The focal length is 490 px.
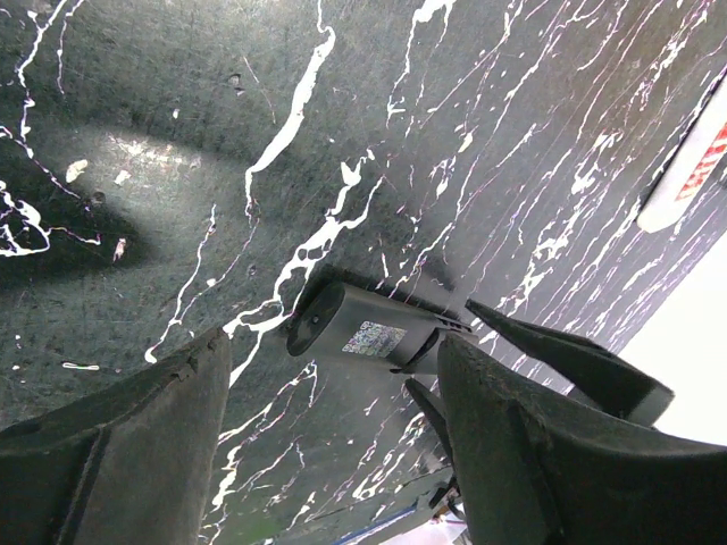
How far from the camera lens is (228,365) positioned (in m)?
0.147

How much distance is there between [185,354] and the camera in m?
0.114

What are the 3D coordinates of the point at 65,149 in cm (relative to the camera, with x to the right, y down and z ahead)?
(-7.4, -3.0, 11.7)

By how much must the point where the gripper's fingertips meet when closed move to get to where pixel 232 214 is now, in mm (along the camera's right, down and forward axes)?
(-34, -38, 12)

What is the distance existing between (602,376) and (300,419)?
0.156 m

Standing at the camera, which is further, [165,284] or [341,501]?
[341,501]

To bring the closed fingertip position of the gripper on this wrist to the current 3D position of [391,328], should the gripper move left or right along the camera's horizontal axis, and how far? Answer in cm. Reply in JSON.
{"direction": "right", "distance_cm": 2.3}

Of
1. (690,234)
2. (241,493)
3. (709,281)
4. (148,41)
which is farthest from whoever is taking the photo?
(709,281)

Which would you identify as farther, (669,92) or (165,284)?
(669,92)

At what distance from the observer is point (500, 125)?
0.734 ft

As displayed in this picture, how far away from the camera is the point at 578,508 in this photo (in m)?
0.062

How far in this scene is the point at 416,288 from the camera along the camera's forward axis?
10.43 inches

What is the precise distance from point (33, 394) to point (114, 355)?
0.088ft

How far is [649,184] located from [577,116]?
174mm

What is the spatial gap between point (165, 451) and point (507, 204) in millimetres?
225

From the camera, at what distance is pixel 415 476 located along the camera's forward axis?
0.492m

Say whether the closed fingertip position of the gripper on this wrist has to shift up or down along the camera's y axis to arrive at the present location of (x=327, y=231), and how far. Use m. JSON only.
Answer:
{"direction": "up", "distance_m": 0.036}

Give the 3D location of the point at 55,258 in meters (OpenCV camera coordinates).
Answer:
(-0.086, -0.004, 0.132)

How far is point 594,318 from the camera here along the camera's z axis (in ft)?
1.789

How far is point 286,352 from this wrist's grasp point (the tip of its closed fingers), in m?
0.085

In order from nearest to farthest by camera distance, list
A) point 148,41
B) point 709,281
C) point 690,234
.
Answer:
point 148,41 < point 690,234 < point 709,281

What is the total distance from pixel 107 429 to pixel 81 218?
80mm

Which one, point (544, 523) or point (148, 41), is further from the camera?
point (148, 41)

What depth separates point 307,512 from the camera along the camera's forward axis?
0.371 m

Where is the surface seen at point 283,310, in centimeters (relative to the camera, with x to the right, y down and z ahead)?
(-3.4, 1.6, 20.7)

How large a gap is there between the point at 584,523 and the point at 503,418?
1.10 inches

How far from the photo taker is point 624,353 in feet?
2.675
